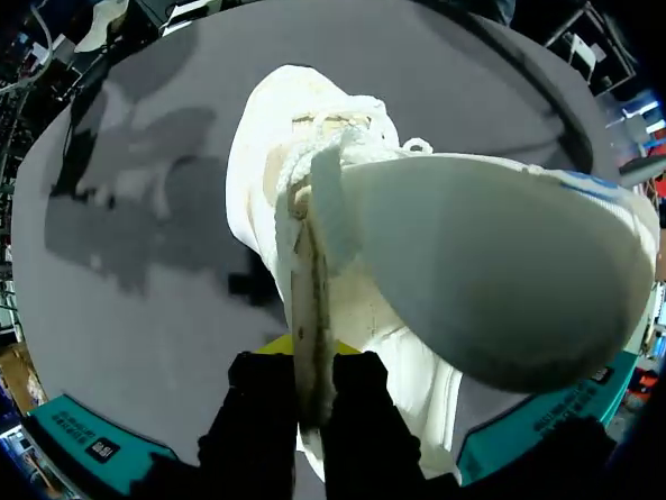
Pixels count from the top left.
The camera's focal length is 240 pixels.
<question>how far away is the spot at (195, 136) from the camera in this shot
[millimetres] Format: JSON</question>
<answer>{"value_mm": 182}</answer>
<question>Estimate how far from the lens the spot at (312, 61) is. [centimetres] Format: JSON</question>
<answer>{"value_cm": 18.5}</answer>
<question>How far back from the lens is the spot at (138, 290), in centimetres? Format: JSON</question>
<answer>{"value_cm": 18.1}</answer>
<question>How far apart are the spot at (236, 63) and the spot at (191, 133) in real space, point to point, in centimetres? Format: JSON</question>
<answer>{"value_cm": 9.4}</answer>
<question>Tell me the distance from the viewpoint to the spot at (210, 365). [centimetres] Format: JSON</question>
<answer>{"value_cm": 18.5}</answer>
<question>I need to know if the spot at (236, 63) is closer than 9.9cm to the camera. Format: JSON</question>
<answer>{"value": false}</answer>
